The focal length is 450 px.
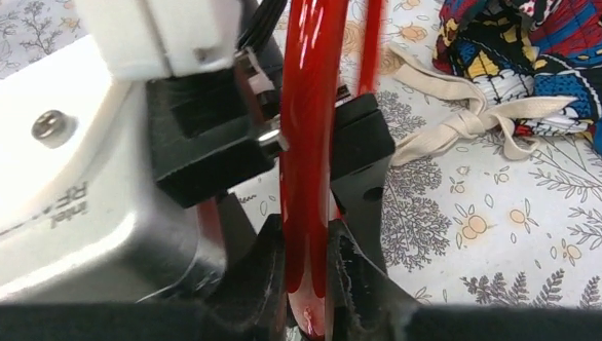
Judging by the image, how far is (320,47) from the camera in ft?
0.321

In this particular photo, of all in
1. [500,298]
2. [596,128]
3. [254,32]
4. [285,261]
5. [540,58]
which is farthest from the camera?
[540,58]

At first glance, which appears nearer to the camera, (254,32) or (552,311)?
(552,311)

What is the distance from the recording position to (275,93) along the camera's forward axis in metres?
0.120

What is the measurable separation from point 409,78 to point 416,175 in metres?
0.078

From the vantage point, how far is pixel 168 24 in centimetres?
7.9

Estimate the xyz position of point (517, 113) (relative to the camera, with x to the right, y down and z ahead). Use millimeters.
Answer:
(128, -34, 258)

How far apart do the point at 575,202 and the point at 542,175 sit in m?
0.024

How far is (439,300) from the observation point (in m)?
0.230

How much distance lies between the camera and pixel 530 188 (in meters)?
0.261

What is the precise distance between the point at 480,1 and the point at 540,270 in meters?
0.155

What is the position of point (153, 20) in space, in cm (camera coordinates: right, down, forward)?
(-2.5, -2.6, 7.7)

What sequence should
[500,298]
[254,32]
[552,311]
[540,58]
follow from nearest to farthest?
[552,311]
[254,32]
[500,298]
[540,58]

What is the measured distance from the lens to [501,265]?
237 mm

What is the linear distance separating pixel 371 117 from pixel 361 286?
0.047 metres

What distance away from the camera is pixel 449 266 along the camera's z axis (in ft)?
0.787

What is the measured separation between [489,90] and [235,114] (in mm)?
254

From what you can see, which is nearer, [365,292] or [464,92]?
[365,292]

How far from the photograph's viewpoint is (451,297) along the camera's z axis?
0.757 ft

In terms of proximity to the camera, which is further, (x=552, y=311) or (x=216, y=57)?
(x=216, y=57)

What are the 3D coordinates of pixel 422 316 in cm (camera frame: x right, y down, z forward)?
(0.9, 1.1, 3.4)

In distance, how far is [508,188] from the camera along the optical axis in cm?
26.2
